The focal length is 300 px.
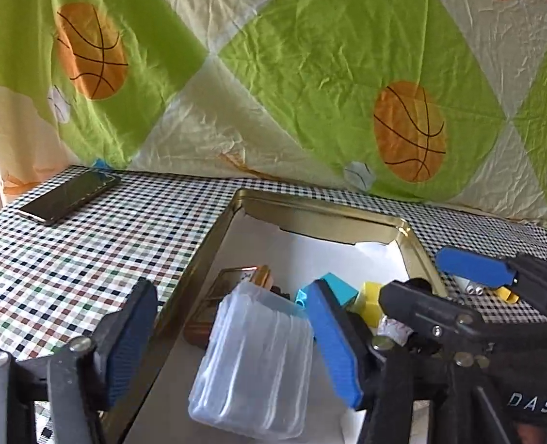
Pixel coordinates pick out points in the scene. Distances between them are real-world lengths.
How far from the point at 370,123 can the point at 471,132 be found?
0.692ft

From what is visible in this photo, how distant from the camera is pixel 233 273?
0.738 ft

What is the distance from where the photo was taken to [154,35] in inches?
13.39

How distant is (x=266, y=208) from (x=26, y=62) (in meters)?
0.474

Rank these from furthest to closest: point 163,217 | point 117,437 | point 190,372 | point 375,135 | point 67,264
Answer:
point 375,135
point 163,217
point 67,264
point 190,372
point 117,437

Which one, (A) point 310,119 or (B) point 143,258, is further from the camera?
(A) point 310,119

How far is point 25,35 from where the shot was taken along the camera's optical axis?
0.286m

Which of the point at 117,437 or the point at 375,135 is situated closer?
the point at 117,437

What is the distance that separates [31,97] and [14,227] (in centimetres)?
27.1

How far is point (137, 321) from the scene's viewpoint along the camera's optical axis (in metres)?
0.085

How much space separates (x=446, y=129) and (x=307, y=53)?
26.6cm

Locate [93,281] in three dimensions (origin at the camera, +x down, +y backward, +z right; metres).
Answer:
(0.054, -0.219, -0.154)

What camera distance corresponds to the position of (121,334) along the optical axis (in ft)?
0.245

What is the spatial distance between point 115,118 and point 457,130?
55.9 centimetres

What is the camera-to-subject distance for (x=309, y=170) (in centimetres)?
47.6

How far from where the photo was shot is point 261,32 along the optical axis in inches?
13.55

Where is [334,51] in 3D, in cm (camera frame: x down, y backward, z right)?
(-23.7, -36.2, 9.3)

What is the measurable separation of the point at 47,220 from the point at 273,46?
370 millimetres

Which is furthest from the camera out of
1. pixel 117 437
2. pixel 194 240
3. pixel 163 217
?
pixel 163 217

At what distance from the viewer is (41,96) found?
35.6cm

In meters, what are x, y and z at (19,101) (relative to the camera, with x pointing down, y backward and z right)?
(-0.210, -0.341, -0.435)

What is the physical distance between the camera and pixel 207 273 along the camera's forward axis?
238mm

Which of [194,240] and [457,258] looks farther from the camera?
[194,240]
